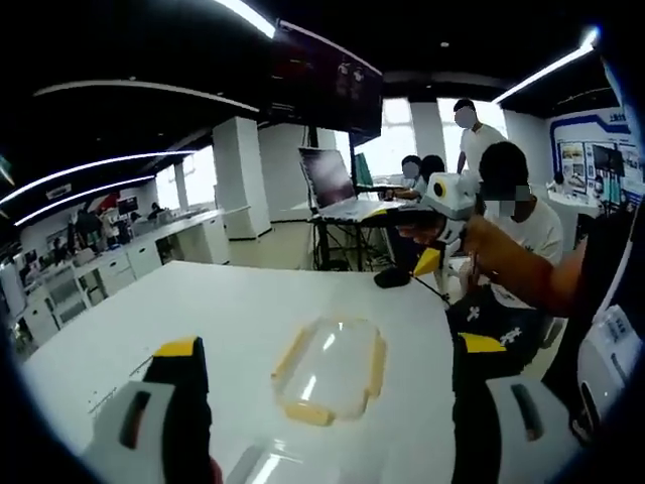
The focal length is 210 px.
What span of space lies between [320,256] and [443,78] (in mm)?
4097

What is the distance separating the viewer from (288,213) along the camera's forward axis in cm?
510.2

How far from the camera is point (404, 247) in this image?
1814 mm

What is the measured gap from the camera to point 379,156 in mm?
4216

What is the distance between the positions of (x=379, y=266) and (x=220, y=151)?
3.876 m

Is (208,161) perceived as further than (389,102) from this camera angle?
Yes

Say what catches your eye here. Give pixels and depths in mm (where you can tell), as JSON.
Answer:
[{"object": "laptop", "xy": [338, 183], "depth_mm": 844}, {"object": "clear storage box", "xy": [332, 369]}]

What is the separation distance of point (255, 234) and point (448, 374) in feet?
13.999

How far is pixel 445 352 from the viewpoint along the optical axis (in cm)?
28.2

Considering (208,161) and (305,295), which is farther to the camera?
(208,161)

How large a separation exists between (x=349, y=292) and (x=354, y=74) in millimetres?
824

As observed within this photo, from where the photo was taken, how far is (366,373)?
0.913ft

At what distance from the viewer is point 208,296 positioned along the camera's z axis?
0.551 m

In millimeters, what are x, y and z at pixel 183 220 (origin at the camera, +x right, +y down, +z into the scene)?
(-2499, -365, 3072)

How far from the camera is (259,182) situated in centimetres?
430.9

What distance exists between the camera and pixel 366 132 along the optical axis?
0.885 metres

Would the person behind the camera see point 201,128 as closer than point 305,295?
No

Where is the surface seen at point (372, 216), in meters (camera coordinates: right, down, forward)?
(0.081, -0.046, 0.379)
